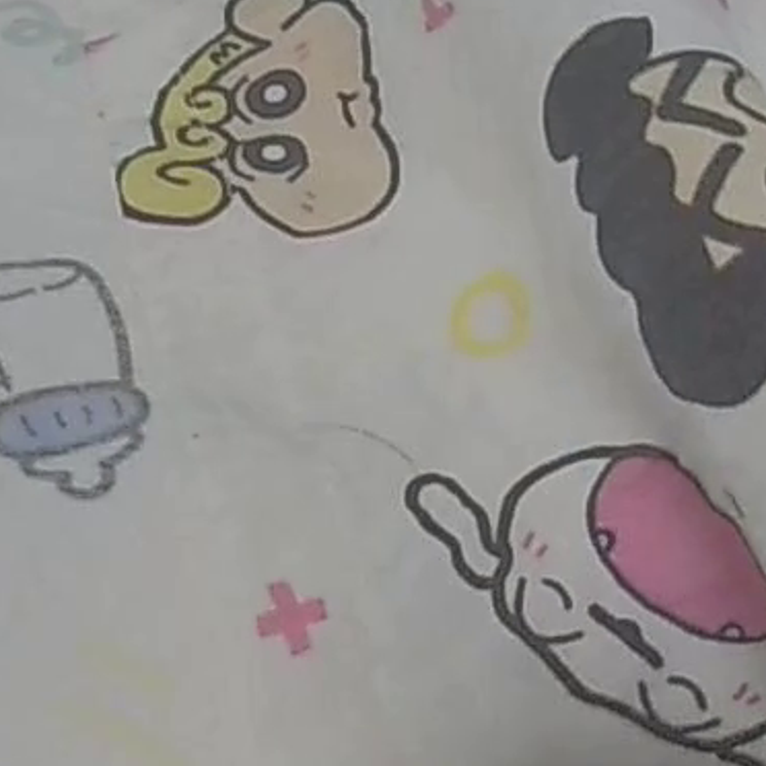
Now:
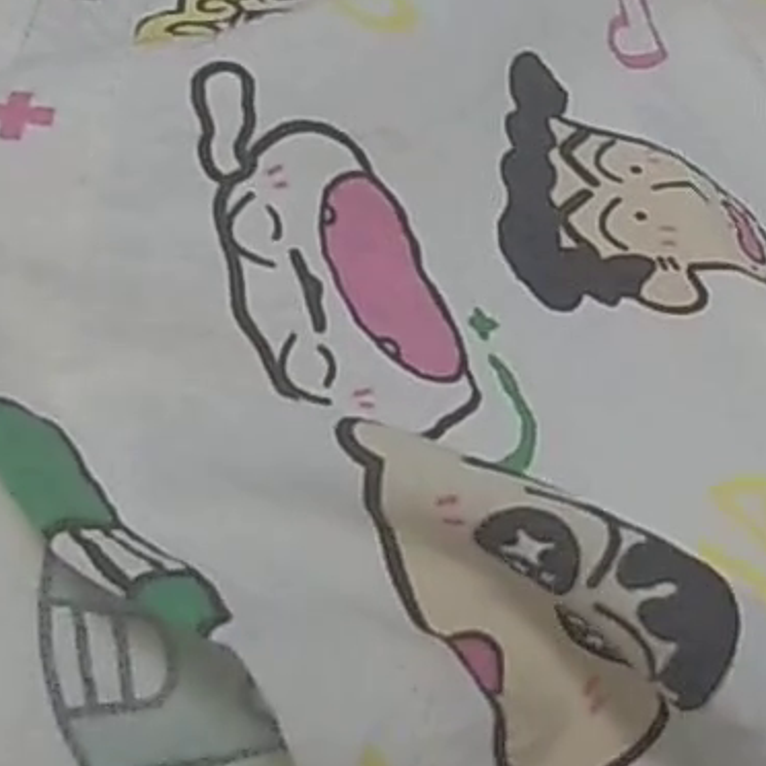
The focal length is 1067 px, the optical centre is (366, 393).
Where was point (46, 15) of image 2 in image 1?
out of view
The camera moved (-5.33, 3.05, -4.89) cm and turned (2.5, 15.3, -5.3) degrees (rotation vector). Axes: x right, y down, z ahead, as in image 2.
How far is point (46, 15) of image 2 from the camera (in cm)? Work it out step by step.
Match in image 1: out of view, so can't triangulate
Estimated depth ≈ 16.8 cm
